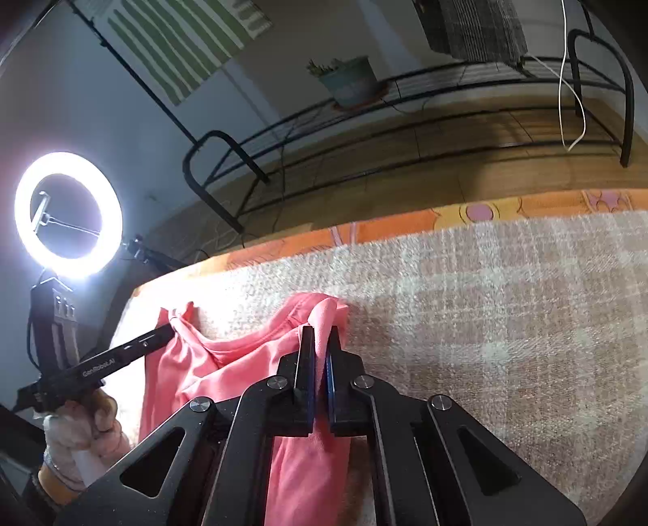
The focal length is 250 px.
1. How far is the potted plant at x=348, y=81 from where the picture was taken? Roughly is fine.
50 cm
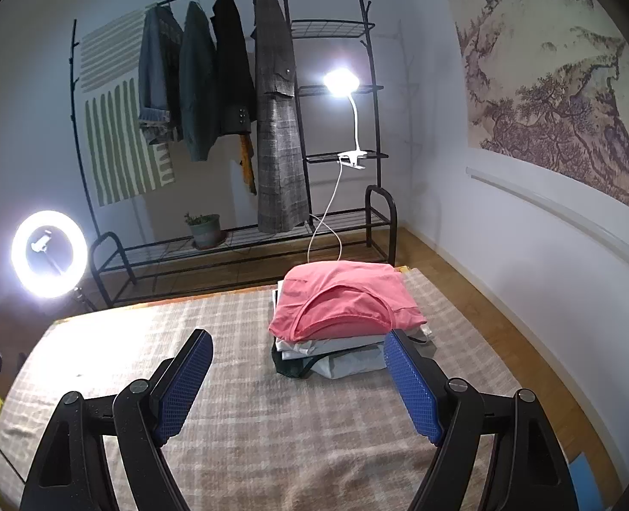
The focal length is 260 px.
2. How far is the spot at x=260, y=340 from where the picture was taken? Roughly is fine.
51 cm
